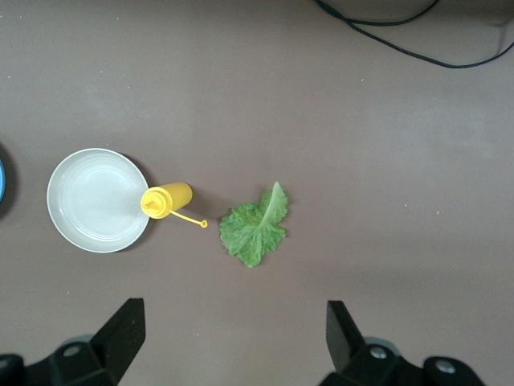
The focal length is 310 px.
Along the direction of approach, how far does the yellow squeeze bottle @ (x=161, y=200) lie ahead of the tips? 11.4 in forward.
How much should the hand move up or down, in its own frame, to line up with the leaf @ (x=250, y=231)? You'd move 2.3 in down.
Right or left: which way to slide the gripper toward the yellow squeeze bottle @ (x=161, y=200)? Left, as far as I can tell.
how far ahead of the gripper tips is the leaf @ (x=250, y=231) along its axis Estimated 16.6 in.
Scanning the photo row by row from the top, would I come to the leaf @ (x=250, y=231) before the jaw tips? Yes.
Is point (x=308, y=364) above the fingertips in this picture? No.
